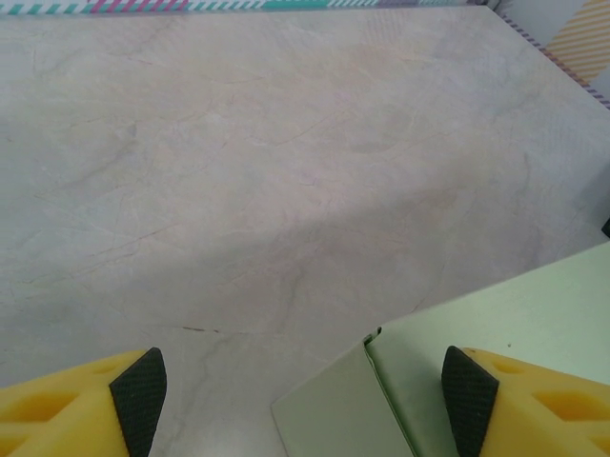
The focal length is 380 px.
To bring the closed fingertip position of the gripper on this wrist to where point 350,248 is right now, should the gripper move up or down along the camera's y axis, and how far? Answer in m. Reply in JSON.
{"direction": "up", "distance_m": 0.024}

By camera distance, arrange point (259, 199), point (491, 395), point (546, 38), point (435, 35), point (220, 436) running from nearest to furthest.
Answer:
point (491, 395) → point (220, 436) → point (259, 199) → point (435, 35) → point (546, 38)

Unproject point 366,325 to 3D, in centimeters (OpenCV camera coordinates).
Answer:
(3.8, 5.4, 21.2)

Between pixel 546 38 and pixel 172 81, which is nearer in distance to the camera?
pixel 172 81

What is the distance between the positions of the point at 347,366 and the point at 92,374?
64 millimetres

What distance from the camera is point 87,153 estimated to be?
21.8cm

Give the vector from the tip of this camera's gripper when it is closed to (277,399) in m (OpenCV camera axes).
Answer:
(-0.011, 0.045, 0.083)

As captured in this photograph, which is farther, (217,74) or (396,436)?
(217,74)

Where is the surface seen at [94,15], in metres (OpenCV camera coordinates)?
(-0.160, -0.167, 0.289)

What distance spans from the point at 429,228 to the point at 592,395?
20.8 centimetres

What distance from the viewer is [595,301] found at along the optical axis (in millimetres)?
124

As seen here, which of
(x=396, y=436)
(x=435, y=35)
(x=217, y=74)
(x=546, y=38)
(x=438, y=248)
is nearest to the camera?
(x=396, y=436)

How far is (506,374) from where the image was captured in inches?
2.96

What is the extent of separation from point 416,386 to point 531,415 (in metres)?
0.035

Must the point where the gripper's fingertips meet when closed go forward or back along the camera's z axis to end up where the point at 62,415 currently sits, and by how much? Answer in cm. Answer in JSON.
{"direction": "back", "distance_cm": 3.0}

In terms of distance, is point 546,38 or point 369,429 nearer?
point 369,429

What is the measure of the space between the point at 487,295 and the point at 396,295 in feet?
0.386

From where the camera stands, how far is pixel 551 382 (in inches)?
2.84

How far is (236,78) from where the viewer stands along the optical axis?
29.6cm

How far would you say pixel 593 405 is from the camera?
0.215 feet

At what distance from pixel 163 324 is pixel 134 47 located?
21.8cm

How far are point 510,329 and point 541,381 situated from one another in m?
0.039

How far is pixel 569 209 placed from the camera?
1.099 ft

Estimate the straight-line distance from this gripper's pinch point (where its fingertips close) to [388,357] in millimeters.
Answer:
22

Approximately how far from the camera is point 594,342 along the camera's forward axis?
0.372 ft

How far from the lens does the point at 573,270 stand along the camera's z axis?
12.9cm

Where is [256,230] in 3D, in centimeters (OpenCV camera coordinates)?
(-2.5, 0.1, 22.4)
